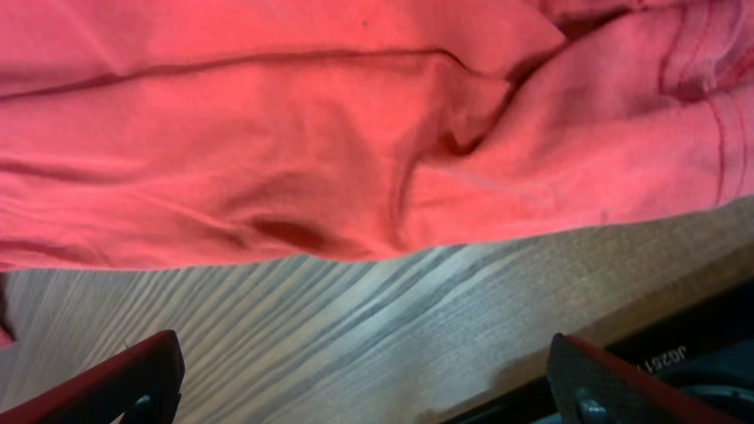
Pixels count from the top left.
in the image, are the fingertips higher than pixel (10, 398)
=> Yes.
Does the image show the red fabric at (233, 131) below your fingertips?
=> No.
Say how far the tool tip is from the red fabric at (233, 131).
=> 12.9 cm away.
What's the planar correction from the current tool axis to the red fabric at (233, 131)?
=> Move the gripper 6.6 cm left and 3.1 cm up.
